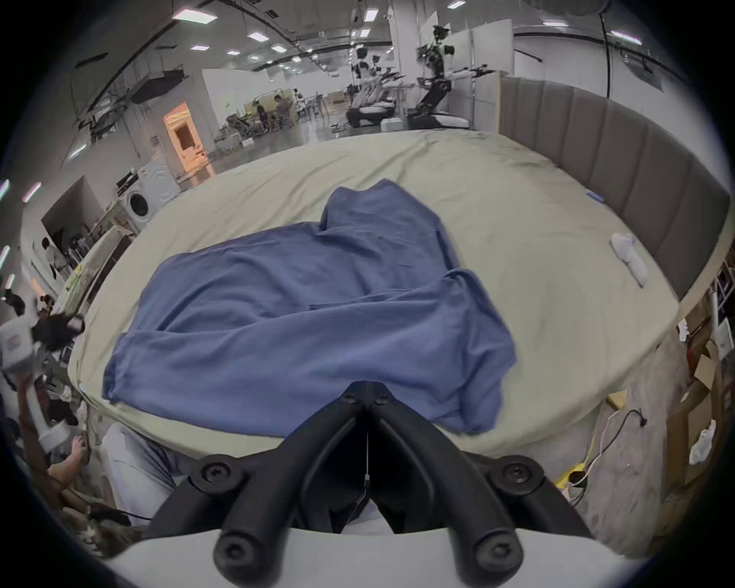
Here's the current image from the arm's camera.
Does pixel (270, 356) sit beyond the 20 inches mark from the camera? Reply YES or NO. NO.
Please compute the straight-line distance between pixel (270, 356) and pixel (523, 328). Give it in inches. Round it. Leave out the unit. 11
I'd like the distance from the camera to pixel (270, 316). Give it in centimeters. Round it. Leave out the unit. 25
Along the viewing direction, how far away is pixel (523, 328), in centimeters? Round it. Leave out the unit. 20
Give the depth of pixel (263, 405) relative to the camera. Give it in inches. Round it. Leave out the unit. 7
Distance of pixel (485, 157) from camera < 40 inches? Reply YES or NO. YES.
